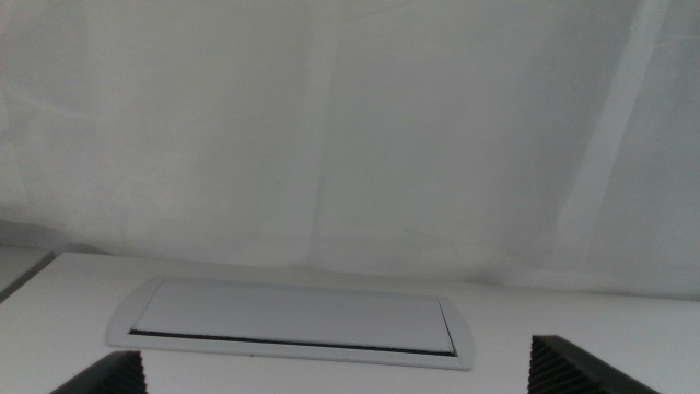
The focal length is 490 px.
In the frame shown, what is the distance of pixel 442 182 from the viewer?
0.547 m

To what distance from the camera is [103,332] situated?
1.455 ft

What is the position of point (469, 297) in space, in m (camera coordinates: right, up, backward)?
(0.137, -0.113, -0.564)

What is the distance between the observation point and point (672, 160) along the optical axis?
54.1 cm

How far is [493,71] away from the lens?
49.7cm

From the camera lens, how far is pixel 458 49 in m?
0.487

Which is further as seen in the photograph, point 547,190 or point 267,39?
point 547,190

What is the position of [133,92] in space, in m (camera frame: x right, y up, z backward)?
(-0.217, 0.106, -0.502)

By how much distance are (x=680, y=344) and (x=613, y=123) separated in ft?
0.781

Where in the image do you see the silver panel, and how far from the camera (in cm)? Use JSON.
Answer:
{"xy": [293, 322], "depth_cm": 47.9}

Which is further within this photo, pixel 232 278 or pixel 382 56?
pixel 232 278

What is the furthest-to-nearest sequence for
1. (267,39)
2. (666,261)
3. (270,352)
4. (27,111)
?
1. (666,261)
2. (27,111)
3. (267,39)
4. (270,352)

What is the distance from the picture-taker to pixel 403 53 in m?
0.485

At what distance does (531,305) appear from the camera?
1.835 ft

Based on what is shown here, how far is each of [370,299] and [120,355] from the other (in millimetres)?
439

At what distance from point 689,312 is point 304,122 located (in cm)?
49.0

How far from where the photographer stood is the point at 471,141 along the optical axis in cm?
52.8

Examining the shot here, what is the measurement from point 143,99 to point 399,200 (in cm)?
28.9
